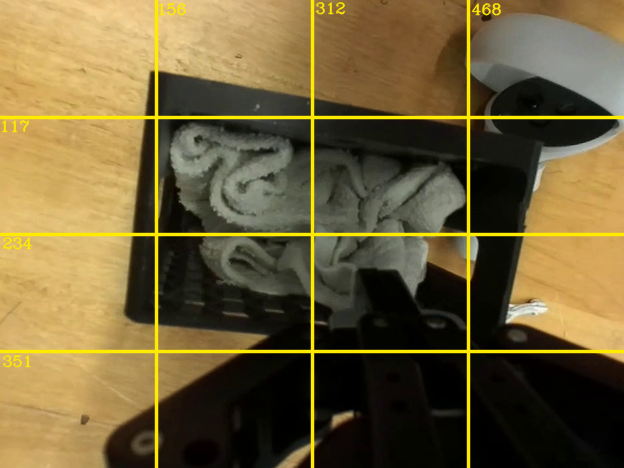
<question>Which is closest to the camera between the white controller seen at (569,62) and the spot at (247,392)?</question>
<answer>The spot at (247,392), it seems.</answer>
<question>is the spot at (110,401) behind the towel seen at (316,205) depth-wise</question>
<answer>Yes</answer>
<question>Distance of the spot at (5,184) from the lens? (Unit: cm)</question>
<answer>I'd say 25.7 cm.</answer>
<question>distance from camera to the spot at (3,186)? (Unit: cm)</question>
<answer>That's 25.6 cm.</answer>
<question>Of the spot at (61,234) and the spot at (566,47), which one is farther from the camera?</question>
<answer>It would be the spot at (61,234).</answer>
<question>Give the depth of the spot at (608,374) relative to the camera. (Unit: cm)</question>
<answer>About 10.7 cm.</answer>
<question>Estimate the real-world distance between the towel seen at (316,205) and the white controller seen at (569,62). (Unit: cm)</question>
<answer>Estimated: 13.1 cm.</answer>
